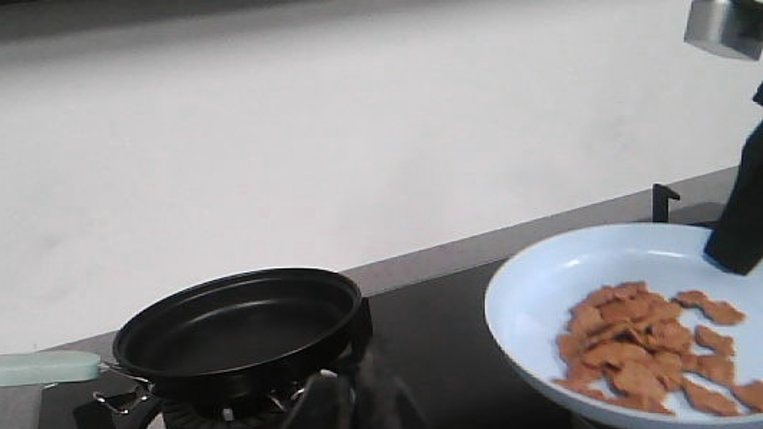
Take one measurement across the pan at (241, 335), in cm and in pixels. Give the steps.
Real size ~ 20.2 cm
Opposite edges: (26, 384), (366, 308)
Apparent size = sqrt((366 - 26)**2 + (384 - 308)**2) = 348 px
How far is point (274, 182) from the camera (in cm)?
73.0
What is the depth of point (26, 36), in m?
0.603
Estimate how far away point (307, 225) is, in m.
0.760
